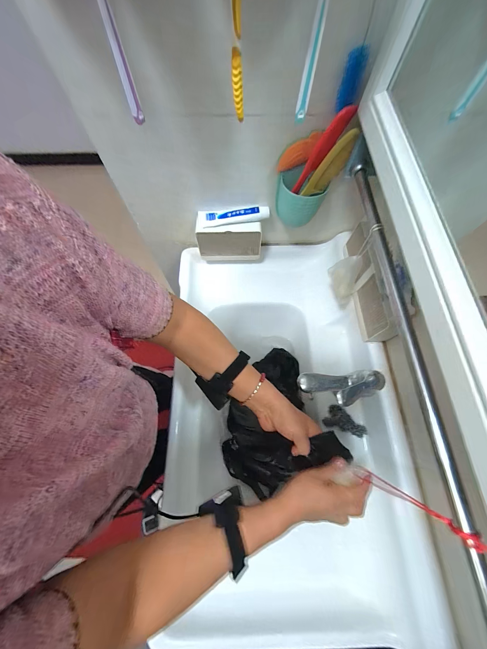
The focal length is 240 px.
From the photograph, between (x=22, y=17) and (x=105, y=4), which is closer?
(x=105, y=4)

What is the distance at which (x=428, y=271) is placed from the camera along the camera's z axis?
388 millimetres

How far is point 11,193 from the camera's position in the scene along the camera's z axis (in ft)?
0.566

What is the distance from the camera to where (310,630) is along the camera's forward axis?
39.2cm

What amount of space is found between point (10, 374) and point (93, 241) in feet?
0.428

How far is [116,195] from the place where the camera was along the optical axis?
53.6cm

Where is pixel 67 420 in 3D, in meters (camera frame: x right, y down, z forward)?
(-0.156, 0.085, 0.212)

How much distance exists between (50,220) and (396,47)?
0.418m

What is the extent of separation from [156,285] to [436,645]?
2.167ft

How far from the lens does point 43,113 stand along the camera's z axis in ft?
1.312

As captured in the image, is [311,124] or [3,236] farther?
[311,124]

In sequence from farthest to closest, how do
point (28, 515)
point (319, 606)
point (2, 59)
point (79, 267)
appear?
point (319, 606)
point (2, 59)
point (79, 267)
point (28, 515)

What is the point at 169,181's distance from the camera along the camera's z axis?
52.0 centimetres

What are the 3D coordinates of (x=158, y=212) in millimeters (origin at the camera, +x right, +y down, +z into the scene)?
(-208, -273, 584)

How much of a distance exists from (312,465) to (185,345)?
0.274 metres

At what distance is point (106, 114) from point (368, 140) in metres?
0.423

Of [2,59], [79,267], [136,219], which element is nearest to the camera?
[79,267]

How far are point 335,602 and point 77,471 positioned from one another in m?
0.510

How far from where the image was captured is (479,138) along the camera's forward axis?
422 mm

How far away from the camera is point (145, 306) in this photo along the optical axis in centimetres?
29.3

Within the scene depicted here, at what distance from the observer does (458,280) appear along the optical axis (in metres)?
0.360

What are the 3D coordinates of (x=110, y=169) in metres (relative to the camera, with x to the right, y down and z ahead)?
(-0.269, -0.313, 0.482)

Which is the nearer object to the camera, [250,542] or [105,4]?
[105,4]
